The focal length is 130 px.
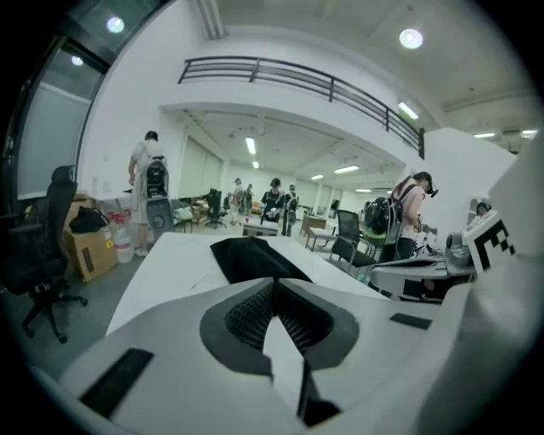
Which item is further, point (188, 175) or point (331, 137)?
point (188, 175)

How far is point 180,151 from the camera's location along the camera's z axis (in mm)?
2569

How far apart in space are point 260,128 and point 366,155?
9.387ft

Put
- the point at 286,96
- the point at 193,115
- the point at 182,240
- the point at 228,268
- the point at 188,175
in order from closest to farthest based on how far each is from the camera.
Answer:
1. the point at 228,268
2. the point at 182,240
3. the point at 286,96
4. the point at 193,115
5. the point at 188,175

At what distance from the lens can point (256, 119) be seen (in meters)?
2.422

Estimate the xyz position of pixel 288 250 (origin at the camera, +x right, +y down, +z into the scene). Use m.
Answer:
(0.071, 0.175, 0.631)

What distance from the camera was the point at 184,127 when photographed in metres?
2.383

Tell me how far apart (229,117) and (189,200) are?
2.888m

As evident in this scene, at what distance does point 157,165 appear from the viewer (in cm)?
112.3

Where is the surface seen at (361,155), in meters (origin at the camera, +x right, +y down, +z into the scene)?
(2.408, -1.672, 2.982)

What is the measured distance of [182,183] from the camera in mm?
3107

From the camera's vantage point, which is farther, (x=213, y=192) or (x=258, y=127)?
(x=213, y=192)

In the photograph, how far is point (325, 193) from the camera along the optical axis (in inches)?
200.76

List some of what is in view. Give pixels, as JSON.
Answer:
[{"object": "bag", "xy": [252, 257]}]

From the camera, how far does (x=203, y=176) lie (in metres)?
4.319

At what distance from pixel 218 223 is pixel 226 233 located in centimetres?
81.2

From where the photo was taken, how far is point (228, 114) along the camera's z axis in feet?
7.475

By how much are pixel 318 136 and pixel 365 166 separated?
86.61 inches
